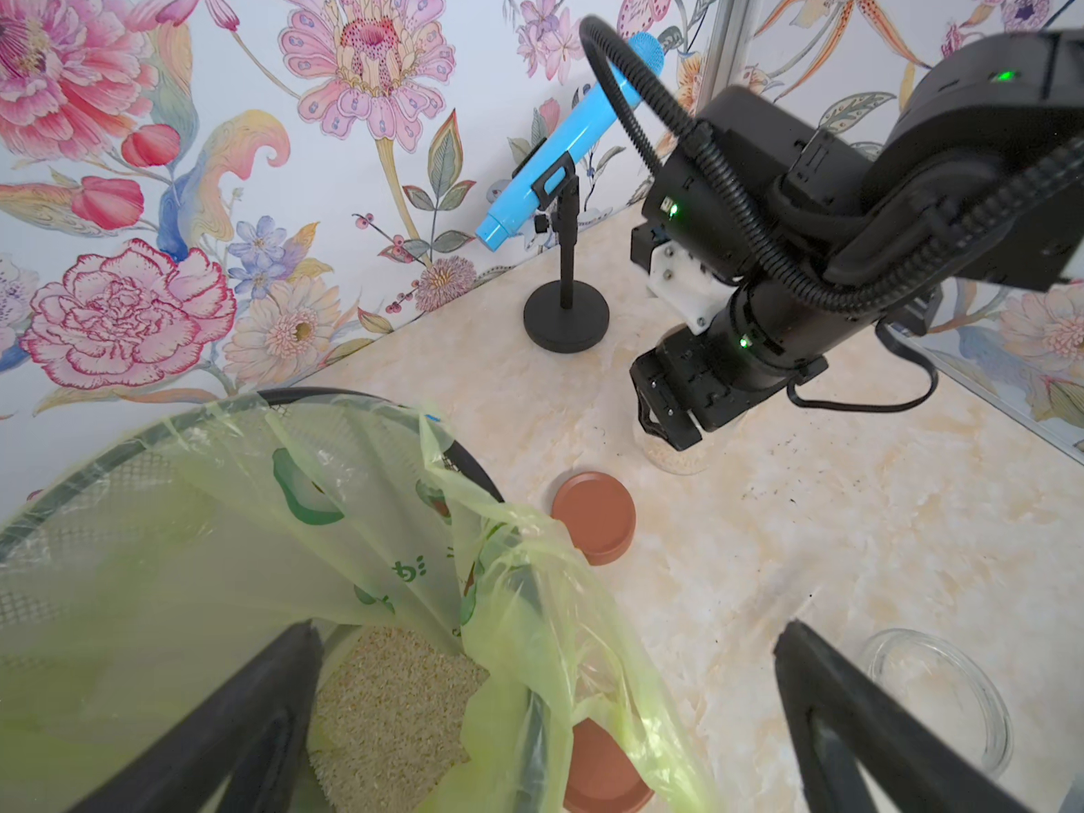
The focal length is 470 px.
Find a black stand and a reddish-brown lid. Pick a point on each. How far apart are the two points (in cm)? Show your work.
Black stand: at (567, 316), depth ≈ 59.3 cm
Reddish-brown lid: at (595, 506), depth ≈ 44.9 cm
Offset across the image ≈ 19.3 cm
Depth offset = 59.3 - 44.9 = 14.4 cm
Distance = √(offset across the image² + depth offset²) = √(19.3² + 14.4²) = 24.1 cm
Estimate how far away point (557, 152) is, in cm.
42.1
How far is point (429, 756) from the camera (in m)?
0.34
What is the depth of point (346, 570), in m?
0.29
